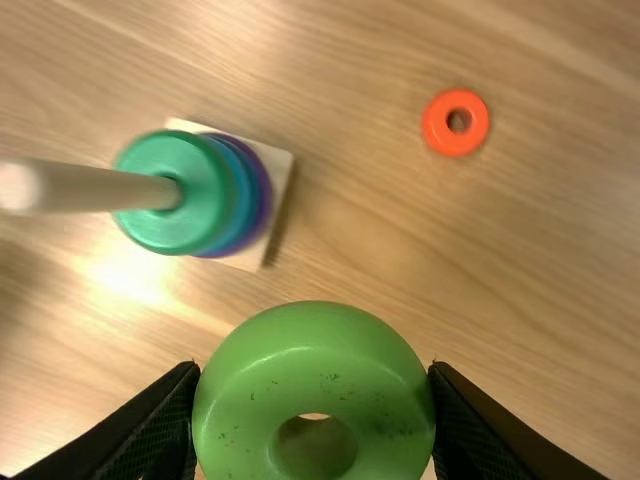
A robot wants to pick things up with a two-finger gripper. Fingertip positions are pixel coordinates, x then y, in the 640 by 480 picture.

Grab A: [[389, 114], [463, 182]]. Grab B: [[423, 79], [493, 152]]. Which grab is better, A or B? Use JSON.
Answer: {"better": "B", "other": "slips"}

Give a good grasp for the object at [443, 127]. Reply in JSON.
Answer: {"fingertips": [[429, 83], [470, 168]]}

